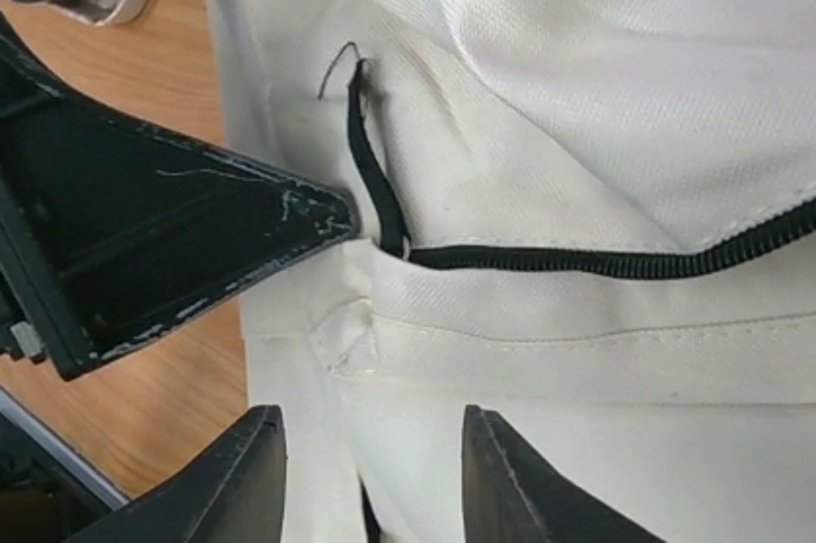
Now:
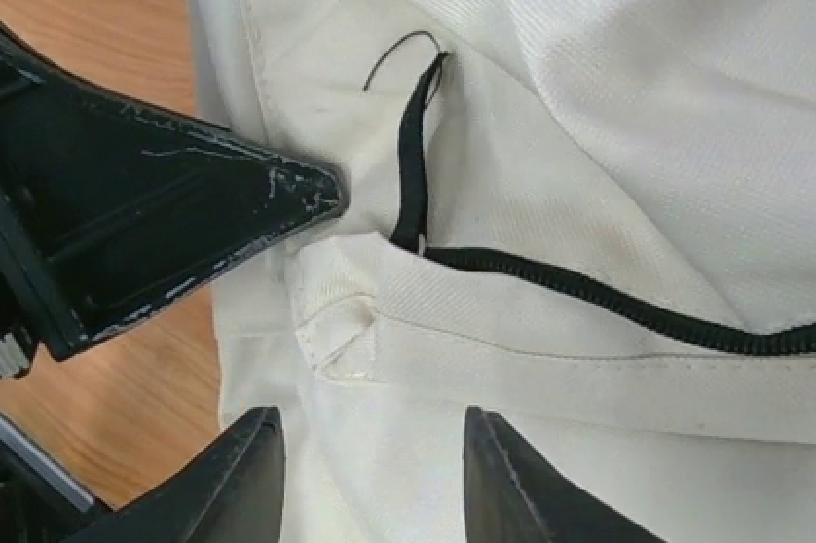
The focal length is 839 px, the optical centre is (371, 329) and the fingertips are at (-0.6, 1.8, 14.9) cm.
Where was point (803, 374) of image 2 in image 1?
[763, 335]
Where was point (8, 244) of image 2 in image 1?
[19, 258]
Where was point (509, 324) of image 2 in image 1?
[489, 314]
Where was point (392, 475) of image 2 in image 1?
[396, 465]
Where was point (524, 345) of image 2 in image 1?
[505, 333]
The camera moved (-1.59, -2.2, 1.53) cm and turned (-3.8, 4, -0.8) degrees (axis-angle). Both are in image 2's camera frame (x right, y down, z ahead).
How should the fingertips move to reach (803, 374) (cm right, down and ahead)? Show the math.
Match in image 1: (763, 335)
Lens distortion: small
With the camera's turn undone = (763, 335) rotated by (3.8, -4, 0.8) degrees = (695, 285)
Shift in x = 695 - 803 = -108 px
Pixels from centre = 695 - 371 = 324 px
Depth = (focal length * move right - pixels from centre * move ahead) / shift = (839 * (-1.59) - 324 * 1.53) / (-108) = (-1334.01 - 495.72) / (-108) = -1829.73 / (-108) = 16.9 cm
Right of the camera = (x - centre x) * depth / focal length = (803 - 371) * 16.9 / 839 = 8.7 cm
Down from the camera = (y - centre y) * depth / focal length = (374 - 329) * 16.9 / 839 = 0.9 cm
Offset = (right, down, depth) - fingertips = (8.7, 0.9, 16.9) - (-0.6, 1.8, 14.9) = (9.3, -0.9, 2.0) cm
Between the fingers? no
